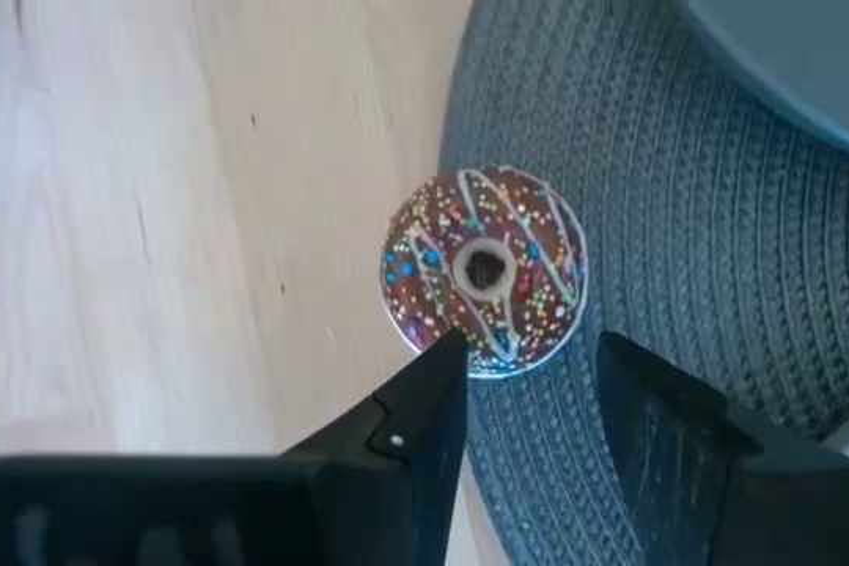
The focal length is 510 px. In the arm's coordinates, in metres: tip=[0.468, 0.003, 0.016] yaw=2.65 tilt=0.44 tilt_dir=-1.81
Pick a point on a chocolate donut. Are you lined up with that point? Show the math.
Chocolate donut: at (485, 260)
Going straight down, the gripper lands at: (536, 369)
Gap right in the image ≈ -0.011 m
Gap up in the image ≈ 0.025 m
Image right, in the arm's axes = (cos(yaw), sin(yaw)) = (cos(2.65), sin(2.65)) = (-0.882, 0.472)
Image up, in the arm's axes = (-sin(yaw), cos(yaw)) = (-0.472, -0.882)
Move = gap right × image right + gap up × image up = -0.011 × (-0.882, 0.472) + 0.025 × (-0.472, -0.882) = (-0.002, -0.027) m
Goal = tip + move = (0.468, 0.003) + (-0.002, -0.027) = (0.466, -0.024) m
Distance to move = √((-0.002)² + (-0.027)²) = 0.027 m
Lined up (within 0.02 m)? 0.027 ≥ 0.02, so no
